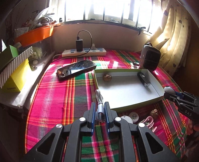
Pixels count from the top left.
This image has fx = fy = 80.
From the camera's viewpoint, the farther of pixel x=112, y=49 and pixel x=75, y=99 is pixel x=112, y=49.
Pixel x=86, y=80 lies at roughly 27 cm from the camera.
Relative to the camera, pixel x=60, y=44 is deeper than pixel x=120, y=138 by 42 cm.
The vector from pixel x=112, y=49 to pixel x=94, y=54 has a length of 22 cm.
The distance of pixel x=124, y=34 from pixel x=120, y=138 is about 64 cm.
Seen from the camera, pixel x=124, y=34 lies at a depth of 48 cm.
